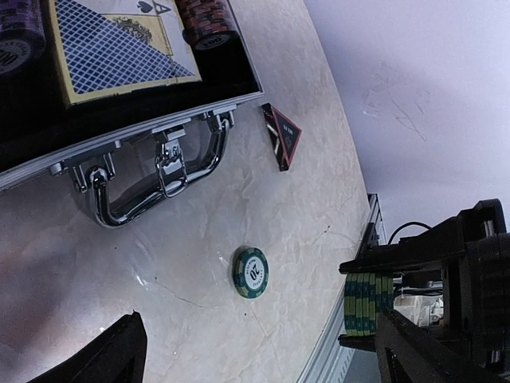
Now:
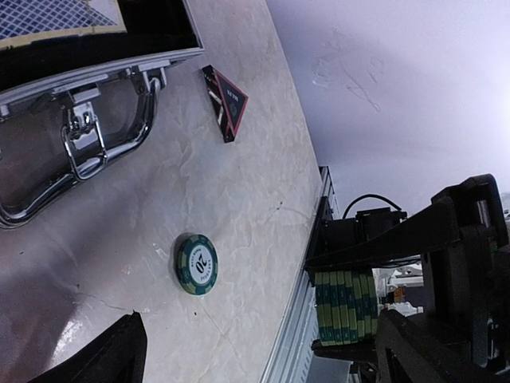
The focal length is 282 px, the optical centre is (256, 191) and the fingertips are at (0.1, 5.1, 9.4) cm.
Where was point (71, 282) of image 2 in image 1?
[150, 275]
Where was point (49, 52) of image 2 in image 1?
[146, 99]
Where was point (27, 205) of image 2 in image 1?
[126, 212]
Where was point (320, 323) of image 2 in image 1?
[345, 312]
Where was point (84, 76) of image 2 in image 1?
[174, 120]
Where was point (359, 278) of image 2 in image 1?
[381, 278]
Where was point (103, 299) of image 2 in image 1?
[174, 291]
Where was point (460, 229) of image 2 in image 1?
[465, 242]
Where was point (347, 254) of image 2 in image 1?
[373, 259]
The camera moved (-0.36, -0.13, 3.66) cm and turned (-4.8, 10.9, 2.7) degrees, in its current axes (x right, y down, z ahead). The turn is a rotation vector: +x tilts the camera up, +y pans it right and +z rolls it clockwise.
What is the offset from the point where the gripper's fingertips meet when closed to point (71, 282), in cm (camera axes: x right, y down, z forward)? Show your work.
Match in image 1: (150, 275)
Lens distortion: too large to triangulate
Depth by eye ~ 10.1 cm
Right of the camera ~ -8.1 cm
Down from the camera ~ 4.0 cm
From the fingertips = (right, down, depth) - fingertips = (-8.1, 4.0, 10.1) - (0.1, 5.1, 9.4) = (-8.2, -1.1, 0.7) cm
If I closed now, would that point be between the fingertips? no
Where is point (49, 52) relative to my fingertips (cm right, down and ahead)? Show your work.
Match in image 1: (146, 99)
Lens distortion: too large to triangulate
Depth by eye ~ 7.5 cm
Right of the camera ~ -7.6 cm
Down from the camera ~ -5.2 cm
From the fingertips = (right, down, depth) - fingertips = (-7.6, -5.2, 7.5) - (0.1, 5.1, 9.4) = (-7.7, -10.3, -1.9) cm
If I closed now, would that point be between the fingertips? no
